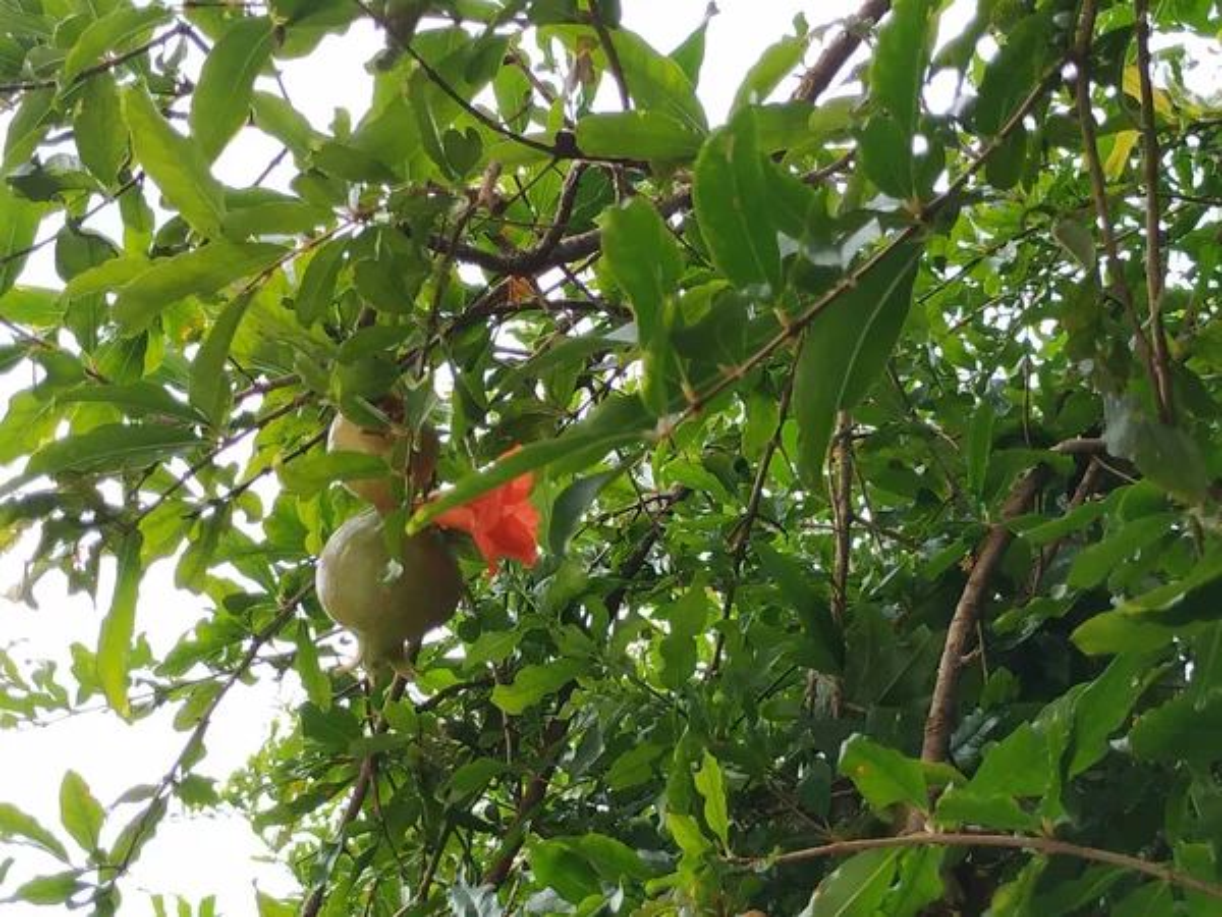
Based on the photo, the length of the green leaf seen at x=850, y=351 is estimated at 7.7 cm.
In the comparison between the brown branch seen at x=557, y=722 and the green leaf seen at x=850, y=351, the closer to the camera is the green leaf.
Along the camera's viewing axis, the thin twig seen at x=752, y=516 is 90.9 cm out.
The physical width of the orange pomegranate flower comes out to 4.1 cm.
Measured across, the green leaf seen at x=850, y=351 comes to 2.6 cm.
Measured across, the unripe green pomegranate seen at x=381, y=598 comes to 5.6 cm.
